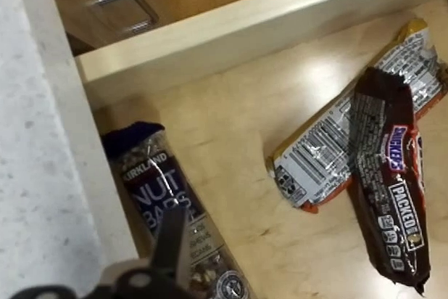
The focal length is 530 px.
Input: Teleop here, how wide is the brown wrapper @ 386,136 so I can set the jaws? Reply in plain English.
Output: For the brown wrapper @ 386,136, the width is 3.7 cm.
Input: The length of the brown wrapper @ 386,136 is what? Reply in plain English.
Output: Based on the photo, the length of the brown wrapper @ 386,136 is estimated at 11.6 cm.
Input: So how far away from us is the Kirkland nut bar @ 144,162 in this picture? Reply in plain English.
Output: The camera depth at the Kirkland nut bar @ 144,162 is 31.5 cm.
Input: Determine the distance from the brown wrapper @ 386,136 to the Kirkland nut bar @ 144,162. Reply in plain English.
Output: The Euclidean distance from the brown wrapper @ 386,136 to the Kirkland nut bar @ 144,162 measures 13.9 cm.
